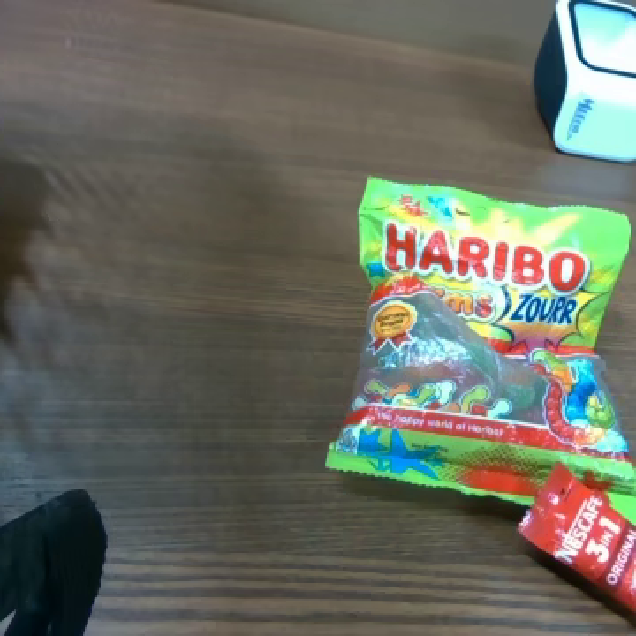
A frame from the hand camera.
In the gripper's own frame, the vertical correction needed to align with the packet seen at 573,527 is 10 cm down.
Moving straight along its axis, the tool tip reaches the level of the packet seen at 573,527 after 9 cm.
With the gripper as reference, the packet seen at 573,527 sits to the right.
